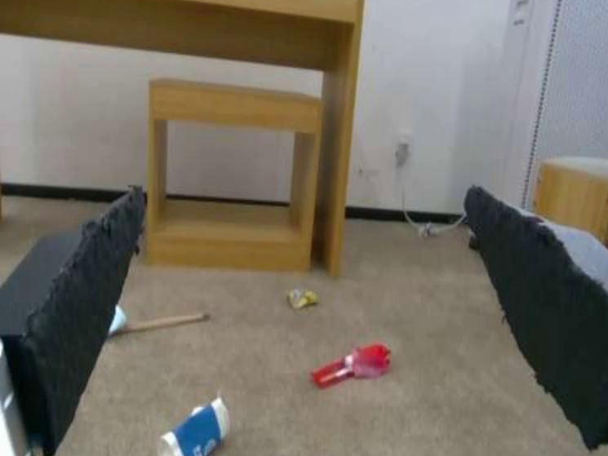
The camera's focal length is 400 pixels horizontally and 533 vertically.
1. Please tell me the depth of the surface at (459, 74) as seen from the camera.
Approximately 209.8 cm.
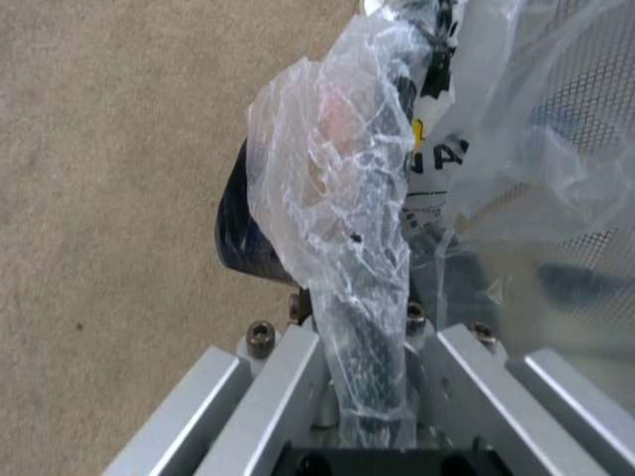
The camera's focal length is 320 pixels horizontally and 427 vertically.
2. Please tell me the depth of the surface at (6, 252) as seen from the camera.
Approximately 39.1 cm.
